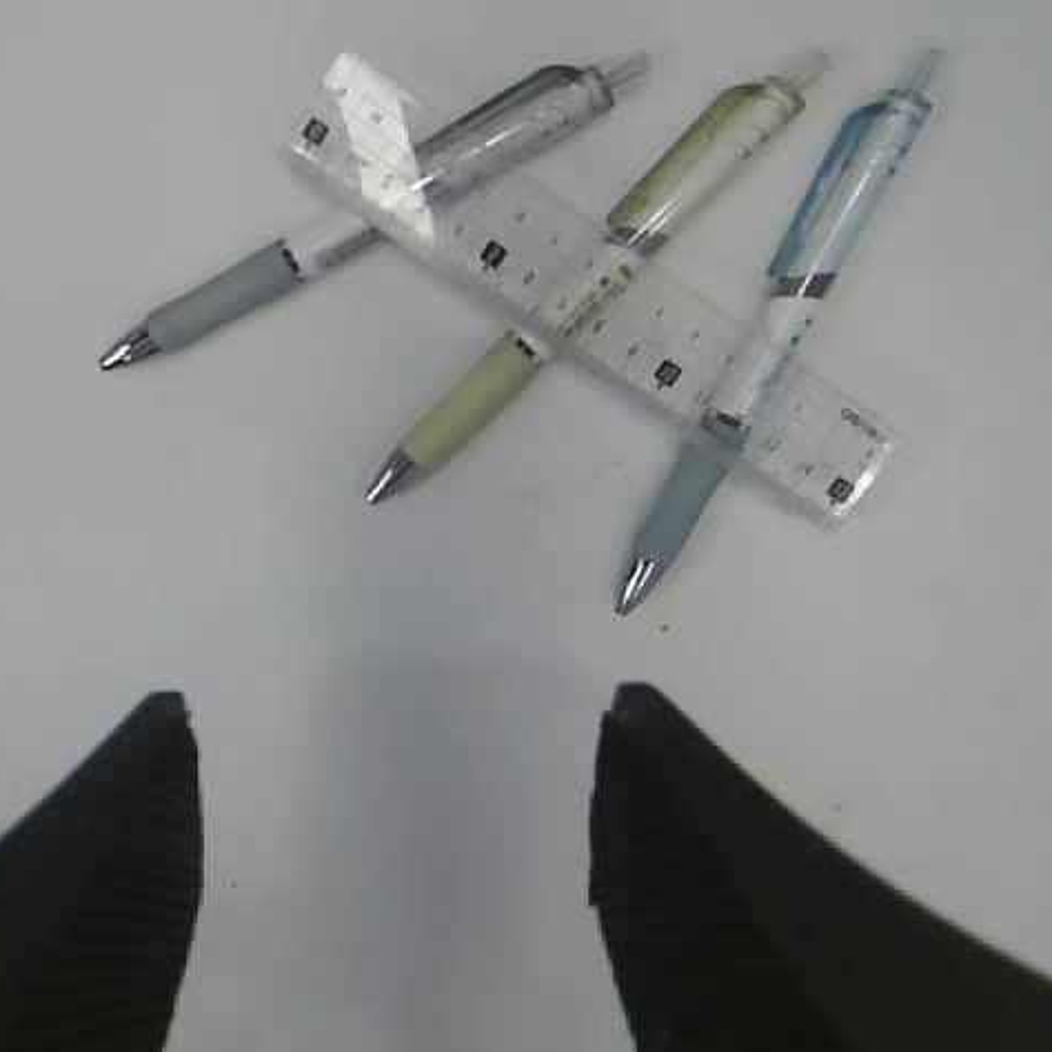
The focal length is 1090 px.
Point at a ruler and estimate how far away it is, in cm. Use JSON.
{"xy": [658, 351], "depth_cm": 26.4}
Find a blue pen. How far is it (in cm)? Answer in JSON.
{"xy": [691, 478], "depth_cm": 26.8}
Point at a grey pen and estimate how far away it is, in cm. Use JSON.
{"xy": [269, 278], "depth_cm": 26.6}
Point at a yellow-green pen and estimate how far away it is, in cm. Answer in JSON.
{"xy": [469, 396], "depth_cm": 26.8}
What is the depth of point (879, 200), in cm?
26.4
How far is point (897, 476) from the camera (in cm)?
27.4
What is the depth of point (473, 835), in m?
0.30
